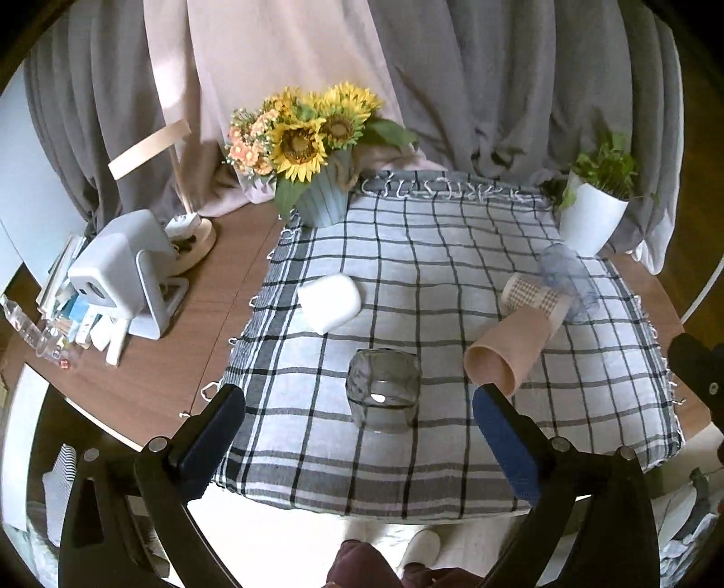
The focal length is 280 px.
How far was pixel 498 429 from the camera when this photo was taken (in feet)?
0.274

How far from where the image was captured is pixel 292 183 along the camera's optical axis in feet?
1.260

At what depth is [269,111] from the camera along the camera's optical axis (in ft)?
1.070

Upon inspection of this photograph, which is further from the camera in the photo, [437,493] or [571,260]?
[571,260]

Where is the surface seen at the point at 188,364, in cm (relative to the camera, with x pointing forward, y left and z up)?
(36.1, 25.9, -8.7)

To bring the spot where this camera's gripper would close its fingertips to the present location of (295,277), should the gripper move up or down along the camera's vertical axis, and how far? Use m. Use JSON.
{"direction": "up", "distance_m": 0.083}

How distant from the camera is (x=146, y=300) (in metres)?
0.351

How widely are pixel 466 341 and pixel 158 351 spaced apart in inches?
19.00

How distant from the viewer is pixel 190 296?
0.456 metres

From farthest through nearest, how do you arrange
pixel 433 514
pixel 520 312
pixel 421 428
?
pixel 520 312 → pixel 421 428 → pixel 433 514

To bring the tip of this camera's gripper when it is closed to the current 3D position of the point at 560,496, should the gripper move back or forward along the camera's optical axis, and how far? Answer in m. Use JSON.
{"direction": "back", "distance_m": 0.087}

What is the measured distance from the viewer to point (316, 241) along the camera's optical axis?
50.7 centimetres

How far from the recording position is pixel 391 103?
486mm

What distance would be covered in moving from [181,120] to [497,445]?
1.960 feet

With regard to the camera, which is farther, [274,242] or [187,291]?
[274,242]

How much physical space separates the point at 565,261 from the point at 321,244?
1.381 ft

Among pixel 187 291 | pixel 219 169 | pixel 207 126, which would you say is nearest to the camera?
pixel 187 291

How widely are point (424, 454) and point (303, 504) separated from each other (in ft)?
0.461

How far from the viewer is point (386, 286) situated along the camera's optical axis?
419 mm

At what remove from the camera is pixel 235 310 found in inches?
16.60

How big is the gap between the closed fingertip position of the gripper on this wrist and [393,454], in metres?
0.186

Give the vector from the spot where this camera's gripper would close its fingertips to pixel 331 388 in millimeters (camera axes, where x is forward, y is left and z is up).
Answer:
(192, 33, -63)

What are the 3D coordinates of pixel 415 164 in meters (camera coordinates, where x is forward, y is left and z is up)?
(0.586, -0.133, 0.335)

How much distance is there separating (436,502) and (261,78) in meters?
0.721

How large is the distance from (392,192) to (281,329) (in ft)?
1.322

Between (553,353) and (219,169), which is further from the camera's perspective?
(219,169)

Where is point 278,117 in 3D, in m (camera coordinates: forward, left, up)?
(0.317, 0.115, 0.269)
